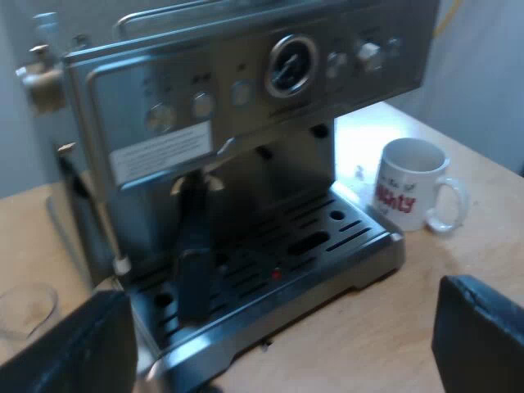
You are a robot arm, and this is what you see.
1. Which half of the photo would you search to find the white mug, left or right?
Right.
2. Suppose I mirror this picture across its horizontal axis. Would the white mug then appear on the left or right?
Right.
